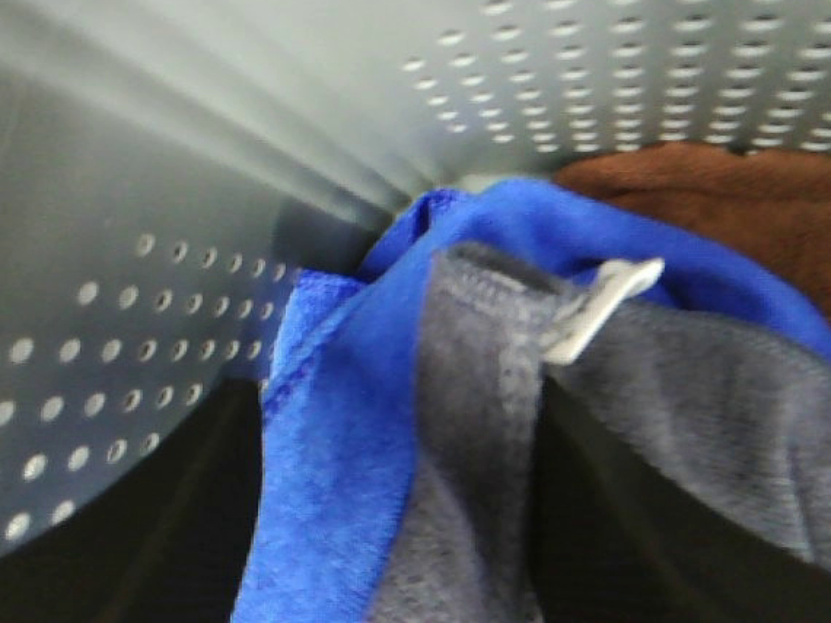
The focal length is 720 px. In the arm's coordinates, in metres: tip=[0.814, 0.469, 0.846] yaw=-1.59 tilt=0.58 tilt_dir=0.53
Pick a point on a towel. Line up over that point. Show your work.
Towel: pixel (487, 420)
Going straight down, the gripper lands at: (407, 419)
Error right in the image ≈ 0.016 m
Error up in the image ≈ 0.001 m
Image right, in the arm's axes = (cos(yaw), sin(yaw)) = (cos(-1.59), sin(-1.59)) = (-0.019, -1.000)
Image up, in the arm's axes = (-sin(yaw), cos(yaw)) = (1.000, -0.019)
Move = error right * image right + error up * image up = 0.016 * (-0.019, -1.000) + 0.001 * (1.000, -0.019) = (0.001, -0.016) m
Goal = tip + move = (0.814, 0.469) + (0.001, -0.016) = (0.815, 0.453) m
Length of the move = sqrt(0.001^2 + (-0.016)^2) = 0.016 m
Already lined up (within 0.02 m)? 0.016 < 0.02, so yes
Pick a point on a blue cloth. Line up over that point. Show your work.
Blue cloth: pixel (334, 450)
Going straight down, the gripper lands at: (407, 419)
Error right in the image ≈ -0.017 m
Error up in the image ≈ -0.007 m
Image right, in the arm's axes = (cos(yaw), sin(yaw)) = (cos(-1.59), sin(-1.59)) = (-0.019, -1.000)
Image up, in the arm's axes = (-sin(yaw), cos(yaw)) = (1.000, -0.019)
Move = error right * image right + error up * image up = -0.017 * (-0.019, -1.000) + (-0.007) * (1.000, -0.019) = (-0.007, 0.017) m
Goal = tip + move = (0.814, 0.469) + (-0.007, 0.017) = (0.807, 0.486) m
Length of the move = sqrt((-0.007)^2 + 0.017^2) = 0.018 m
Already lined up (within 0.02 m)? 0.018 < 0.02, so yes
